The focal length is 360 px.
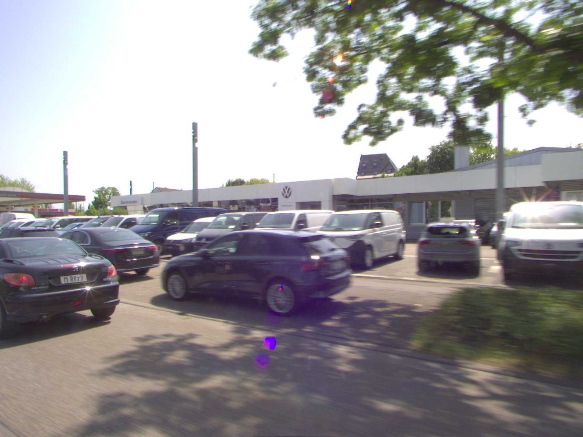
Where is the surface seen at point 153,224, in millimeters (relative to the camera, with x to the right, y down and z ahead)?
(-6643, 303, 17324)

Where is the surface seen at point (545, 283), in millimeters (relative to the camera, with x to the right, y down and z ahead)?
(6286, 1542, 8807)

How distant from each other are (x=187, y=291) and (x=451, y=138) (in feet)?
21.4

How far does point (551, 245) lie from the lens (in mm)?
8163

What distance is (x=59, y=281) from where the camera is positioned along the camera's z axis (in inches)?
186

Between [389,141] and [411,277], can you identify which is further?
[411,277]

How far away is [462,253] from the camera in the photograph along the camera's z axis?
9.93 meters

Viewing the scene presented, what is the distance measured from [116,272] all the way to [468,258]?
8.75 metres

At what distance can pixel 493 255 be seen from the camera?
15180 millimetres

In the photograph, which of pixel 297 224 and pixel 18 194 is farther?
pixel 18 194

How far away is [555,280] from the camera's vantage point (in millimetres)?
9215

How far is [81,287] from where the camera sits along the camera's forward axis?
16.2ft

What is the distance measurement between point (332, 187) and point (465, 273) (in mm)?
15925

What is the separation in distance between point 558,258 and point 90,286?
949cm

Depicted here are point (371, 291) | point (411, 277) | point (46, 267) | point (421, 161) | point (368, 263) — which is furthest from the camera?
point (421, 161)

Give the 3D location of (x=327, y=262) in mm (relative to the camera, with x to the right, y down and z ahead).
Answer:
(627, 721, 6132)

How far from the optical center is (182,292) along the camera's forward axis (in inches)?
296

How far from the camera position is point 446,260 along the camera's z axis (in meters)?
10.1

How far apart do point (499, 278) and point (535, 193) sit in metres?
14.9

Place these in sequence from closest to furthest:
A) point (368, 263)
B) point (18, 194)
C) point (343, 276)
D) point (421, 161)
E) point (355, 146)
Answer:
point (343, 276) → point (355, 146) → point (368, 263) → point (18, 194) → point (421, 161)

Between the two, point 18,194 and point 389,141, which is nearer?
point 389,141

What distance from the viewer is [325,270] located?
20.0ft

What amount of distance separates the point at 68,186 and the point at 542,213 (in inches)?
1350
